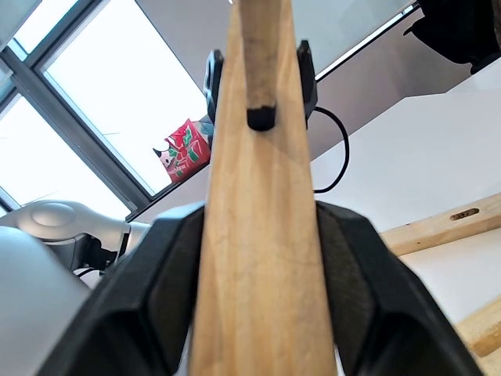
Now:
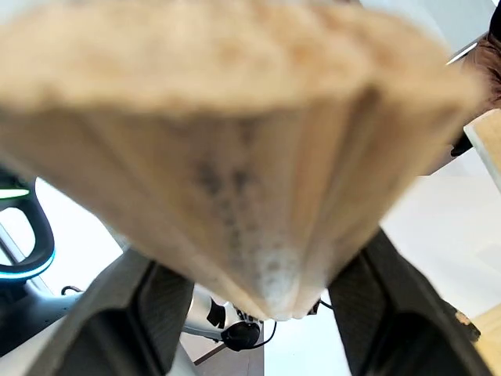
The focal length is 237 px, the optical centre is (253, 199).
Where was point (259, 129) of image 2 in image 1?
moved
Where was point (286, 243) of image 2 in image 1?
moved
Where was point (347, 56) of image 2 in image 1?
out of view
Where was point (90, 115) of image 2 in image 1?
out of view
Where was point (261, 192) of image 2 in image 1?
moved
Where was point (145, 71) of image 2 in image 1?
out of view
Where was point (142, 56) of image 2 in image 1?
out of view
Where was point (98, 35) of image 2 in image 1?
out of view
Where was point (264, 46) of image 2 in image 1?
out of view
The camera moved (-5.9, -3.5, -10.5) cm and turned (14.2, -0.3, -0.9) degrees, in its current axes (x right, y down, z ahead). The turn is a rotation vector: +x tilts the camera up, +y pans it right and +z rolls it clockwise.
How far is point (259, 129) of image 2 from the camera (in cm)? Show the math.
Same point in image 1: it moved, so can't triangulate
Depth ≈ 4.3 cm
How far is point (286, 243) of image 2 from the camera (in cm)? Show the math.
Same point in image 1: it moved, so can't triangulate
Depth ≈ 5.3 cm
